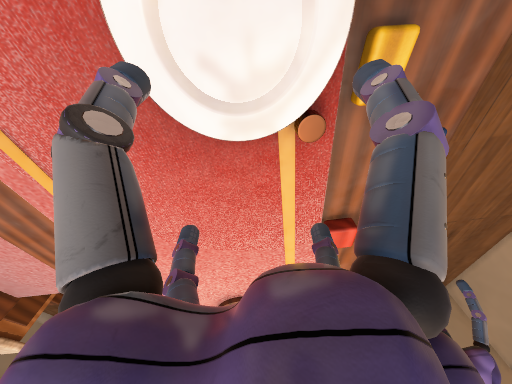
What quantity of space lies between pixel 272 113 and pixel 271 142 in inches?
2.16

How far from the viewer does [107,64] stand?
22.8cm

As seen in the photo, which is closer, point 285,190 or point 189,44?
point 189,44

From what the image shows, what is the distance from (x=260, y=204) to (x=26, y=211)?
50.2cm

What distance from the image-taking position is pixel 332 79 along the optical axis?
0.816ft

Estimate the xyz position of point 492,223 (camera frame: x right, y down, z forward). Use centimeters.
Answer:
(229.7, 30.6, 175.8)

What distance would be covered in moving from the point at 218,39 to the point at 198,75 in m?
0.05

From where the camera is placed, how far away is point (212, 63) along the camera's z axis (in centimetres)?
22.5

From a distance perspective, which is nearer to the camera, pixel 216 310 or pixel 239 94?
pixel 216 310

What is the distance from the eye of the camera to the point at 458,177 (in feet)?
4.52

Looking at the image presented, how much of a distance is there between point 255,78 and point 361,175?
0.898ft

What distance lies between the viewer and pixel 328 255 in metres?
0.17

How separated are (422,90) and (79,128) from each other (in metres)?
0.40

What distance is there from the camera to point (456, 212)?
1.63 meters

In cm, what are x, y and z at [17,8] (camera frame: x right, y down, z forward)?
(-25.6, -19.7, 19.5)

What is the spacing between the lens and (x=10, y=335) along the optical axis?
103.8 centimetres

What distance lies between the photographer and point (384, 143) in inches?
2.77

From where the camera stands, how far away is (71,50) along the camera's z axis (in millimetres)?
218

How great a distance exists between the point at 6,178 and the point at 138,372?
1.703 feet

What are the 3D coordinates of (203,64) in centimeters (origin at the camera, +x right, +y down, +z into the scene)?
(-6.5, -15.9, 22.6)

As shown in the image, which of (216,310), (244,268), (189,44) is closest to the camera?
(216,310)

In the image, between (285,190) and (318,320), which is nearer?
(318,320)

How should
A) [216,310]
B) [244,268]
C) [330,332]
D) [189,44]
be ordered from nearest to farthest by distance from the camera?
[330,332], [216,310], [189,44], [244,268]
